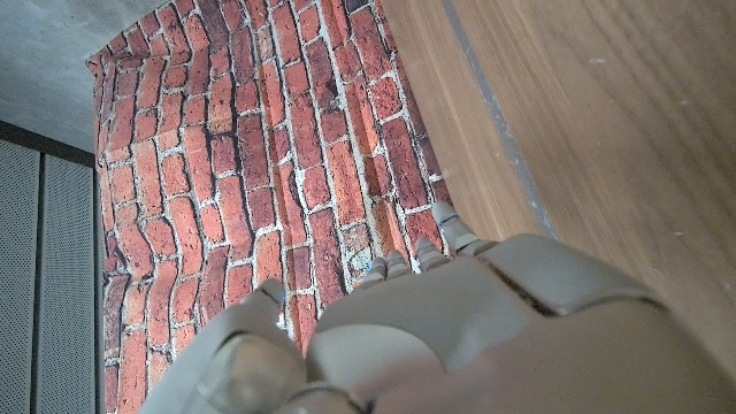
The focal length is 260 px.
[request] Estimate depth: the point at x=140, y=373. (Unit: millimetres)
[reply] 549 millimetres
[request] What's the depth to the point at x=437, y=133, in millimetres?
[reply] 453 millimetres
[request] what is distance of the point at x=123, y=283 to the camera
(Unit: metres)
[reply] 0.624 metres
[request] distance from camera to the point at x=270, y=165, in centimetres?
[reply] 60.4 centimetres
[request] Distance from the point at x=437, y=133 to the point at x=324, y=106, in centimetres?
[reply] 29.3 centimetres
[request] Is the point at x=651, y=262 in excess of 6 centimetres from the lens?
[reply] yes
